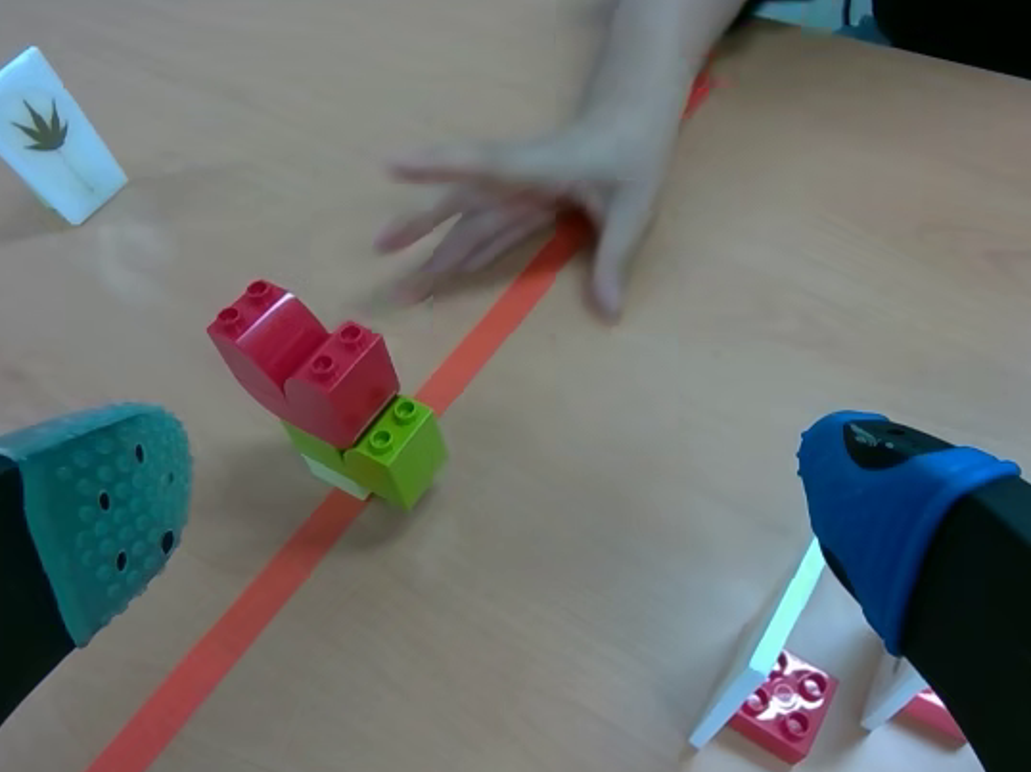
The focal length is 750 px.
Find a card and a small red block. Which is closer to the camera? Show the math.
Card: pixel (22, 110), depth ≈ 42.0 cm
Small red block: pixel (778, 717), depth ≈ 28.1 cm
Compare the depths: 28.1 < 42.0
Closer to the camera: small red block
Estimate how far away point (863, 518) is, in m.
0.10
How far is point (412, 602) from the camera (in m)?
0.33
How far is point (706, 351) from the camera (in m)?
0.40
